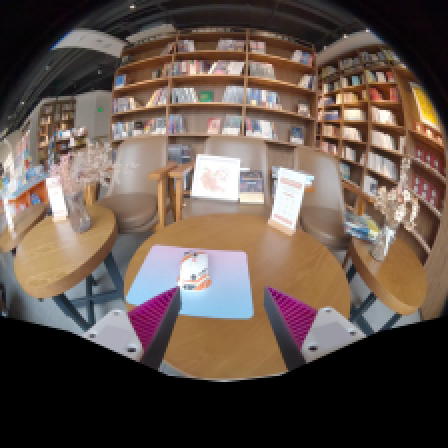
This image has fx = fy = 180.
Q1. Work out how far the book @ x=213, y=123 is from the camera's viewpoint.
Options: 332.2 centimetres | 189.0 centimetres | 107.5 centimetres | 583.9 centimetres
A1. 189.0 centimetres

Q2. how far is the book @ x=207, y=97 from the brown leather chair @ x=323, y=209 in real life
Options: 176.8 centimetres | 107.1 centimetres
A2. 176.8 centimetres

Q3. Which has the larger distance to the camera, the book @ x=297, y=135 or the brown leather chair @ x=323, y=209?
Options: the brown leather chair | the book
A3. the book

